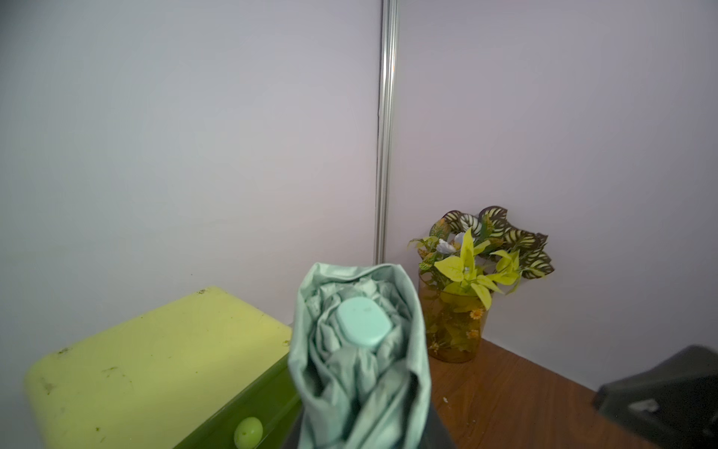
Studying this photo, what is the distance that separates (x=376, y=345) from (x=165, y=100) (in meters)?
0.48

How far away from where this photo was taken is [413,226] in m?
0.74

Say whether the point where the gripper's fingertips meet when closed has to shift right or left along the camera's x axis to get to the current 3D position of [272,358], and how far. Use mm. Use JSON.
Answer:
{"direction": "left", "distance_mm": 86}

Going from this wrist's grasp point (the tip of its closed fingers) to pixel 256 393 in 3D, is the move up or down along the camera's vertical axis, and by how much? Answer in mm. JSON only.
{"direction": "down", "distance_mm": 78}

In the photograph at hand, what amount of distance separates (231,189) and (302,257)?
0.773 feet

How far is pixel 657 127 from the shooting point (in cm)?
38.3

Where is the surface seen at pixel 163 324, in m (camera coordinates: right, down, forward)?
(-0.215, 0.085, 0.277)

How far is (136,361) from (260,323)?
0.11 meters

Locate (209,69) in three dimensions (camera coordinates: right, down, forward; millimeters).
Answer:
(-243, -263, 409)

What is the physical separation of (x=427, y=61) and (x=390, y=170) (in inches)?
10.26

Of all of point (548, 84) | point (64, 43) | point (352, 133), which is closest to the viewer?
point (64, 43)

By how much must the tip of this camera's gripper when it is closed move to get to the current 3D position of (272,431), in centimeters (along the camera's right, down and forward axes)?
(-8.6, 12.5, 15.3)

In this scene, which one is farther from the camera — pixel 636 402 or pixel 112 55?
pixel 112 55

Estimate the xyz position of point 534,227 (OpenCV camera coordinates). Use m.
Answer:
(0.366, -0.028, 0.524)

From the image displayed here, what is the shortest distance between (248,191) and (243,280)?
183 millimetres

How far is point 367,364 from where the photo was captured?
6.9 centimetres

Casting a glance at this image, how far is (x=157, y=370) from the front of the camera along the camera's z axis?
228mm

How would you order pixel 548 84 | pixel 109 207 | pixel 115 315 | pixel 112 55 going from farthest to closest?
pixel 548 84
pixel 115 315
pixel 109 207
pixel 112 55

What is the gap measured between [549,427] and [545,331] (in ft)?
0.60

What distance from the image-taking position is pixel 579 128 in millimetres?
443

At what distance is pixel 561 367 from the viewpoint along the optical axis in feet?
1.77

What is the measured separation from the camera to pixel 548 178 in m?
0.49

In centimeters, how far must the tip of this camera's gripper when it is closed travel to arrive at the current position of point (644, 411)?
17.8

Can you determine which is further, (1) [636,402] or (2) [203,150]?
(2) [203,150]

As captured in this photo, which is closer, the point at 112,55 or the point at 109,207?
the point at 112,55

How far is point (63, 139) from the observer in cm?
32.1

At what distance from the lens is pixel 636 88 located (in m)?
0.39
